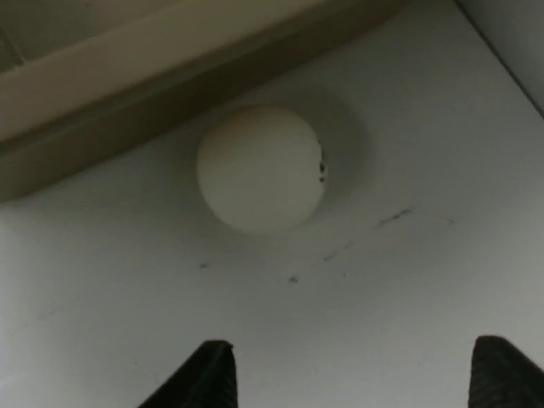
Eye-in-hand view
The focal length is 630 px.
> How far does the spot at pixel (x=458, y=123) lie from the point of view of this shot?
24.3 cm.
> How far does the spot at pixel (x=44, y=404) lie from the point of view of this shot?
19.5 cm.
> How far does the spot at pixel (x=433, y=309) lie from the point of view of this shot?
21.5 cm.
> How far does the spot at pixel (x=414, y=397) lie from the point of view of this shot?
20.4 cm.
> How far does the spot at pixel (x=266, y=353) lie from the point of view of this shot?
20.5 cm.
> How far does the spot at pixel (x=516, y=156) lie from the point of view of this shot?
24.1 cm.
